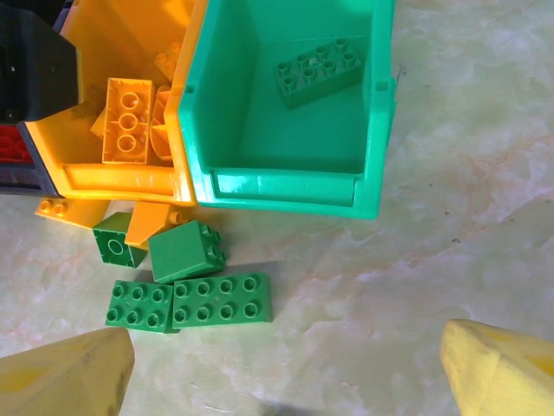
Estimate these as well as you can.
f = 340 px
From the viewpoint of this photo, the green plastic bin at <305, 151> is 26.0 cm away.
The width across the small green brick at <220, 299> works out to 3.0 cm.
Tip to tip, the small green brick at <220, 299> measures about 6.5 cm.
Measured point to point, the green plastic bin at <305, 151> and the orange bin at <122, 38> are 20.3 cm apart.
